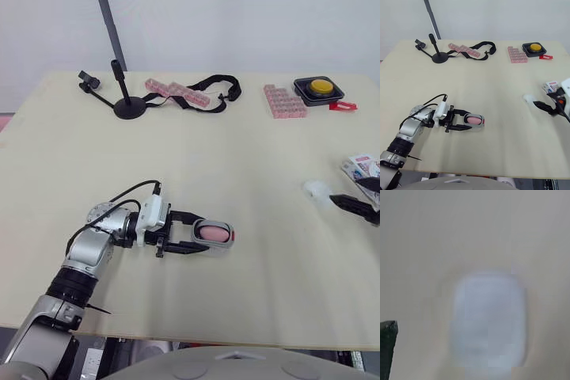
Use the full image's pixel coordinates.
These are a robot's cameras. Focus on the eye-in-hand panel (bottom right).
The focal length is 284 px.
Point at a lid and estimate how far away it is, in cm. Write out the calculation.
Pixel: (489, 320)
Opposite edges: (451, 323), (526, 323)
Span in pixels = 526 - 451 = 75 px
Actual span ~ 3.4 cm
Depth = focal length * actual span / span in pixels = 284 * 3.4 / 75 = 12.9 cm
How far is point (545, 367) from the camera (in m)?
0.118
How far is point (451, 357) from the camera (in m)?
0.125
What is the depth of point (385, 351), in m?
0.090
